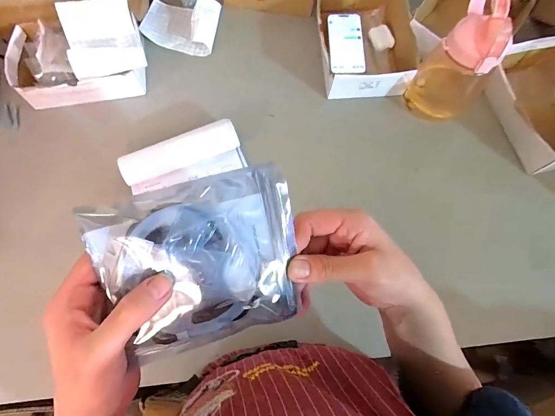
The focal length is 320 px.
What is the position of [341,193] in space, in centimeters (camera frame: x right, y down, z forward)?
(13.6, -3.1, 69.9)

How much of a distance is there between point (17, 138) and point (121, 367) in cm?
65.0

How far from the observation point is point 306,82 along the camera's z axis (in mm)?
680

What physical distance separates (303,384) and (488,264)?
17.90 inches

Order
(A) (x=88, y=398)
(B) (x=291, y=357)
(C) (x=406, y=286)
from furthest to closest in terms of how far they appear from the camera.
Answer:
(B) (x=291, y=357)
(C) (x=406, y=286)
(A) (x=88, y=398)

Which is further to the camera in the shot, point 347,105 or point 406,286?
point 347,105

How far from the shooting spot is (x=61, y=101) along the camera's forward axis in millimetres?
596

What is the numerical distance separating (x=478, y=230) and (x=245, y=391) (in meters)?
0.502

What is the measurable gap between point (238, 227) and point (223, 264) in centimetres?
3.0

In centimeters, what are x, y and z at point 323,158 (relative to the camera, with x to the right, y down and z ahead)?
(9.8, -10.6, 70.2)

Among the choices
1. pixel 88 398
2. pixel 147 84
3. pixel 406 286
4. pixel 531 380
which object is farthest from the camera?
pixel 531 380

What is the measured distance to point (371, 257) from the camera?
9.76 inches

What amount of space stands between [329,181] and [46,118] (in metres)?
0.597

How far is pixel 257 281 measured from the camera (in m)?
0.244

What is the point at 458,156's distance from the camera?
65.9cm

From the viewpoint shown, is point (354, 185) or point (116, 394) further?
point (354, 185)

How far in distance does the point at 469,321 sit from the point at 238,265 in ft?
1.693

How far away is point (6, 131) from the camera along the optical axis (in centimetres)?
61.7

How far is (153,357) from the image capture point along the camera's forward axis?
514 mm

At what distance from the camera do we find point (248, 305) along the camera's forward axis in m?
0.243

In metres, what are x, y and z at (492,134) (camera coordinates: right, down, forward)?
(0.403, -0.139, 0.634)

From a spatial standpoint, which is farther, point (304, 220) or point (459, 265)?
point (459, 265)

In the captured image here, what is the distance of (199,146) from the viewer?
0.560m
